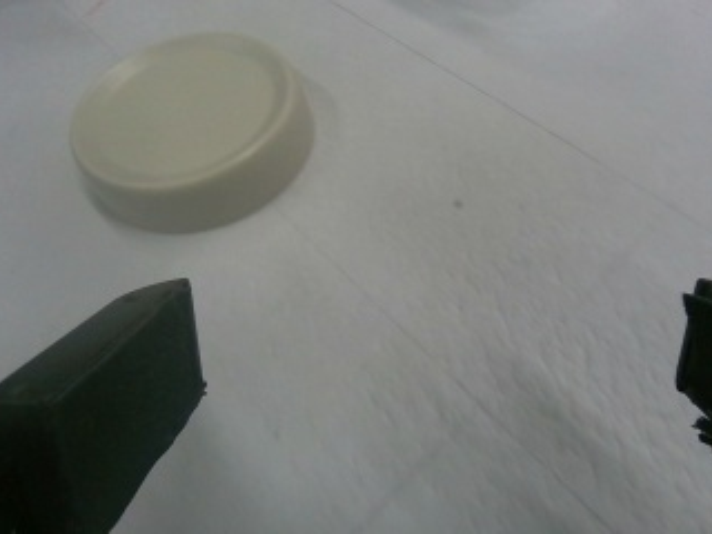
Does a 3.3 cm opening suffice to grasp the lid across its width? True or false?
Answer: false
How far is the lid from me, looking through this camera in cm?
Answer: 16.6 cm
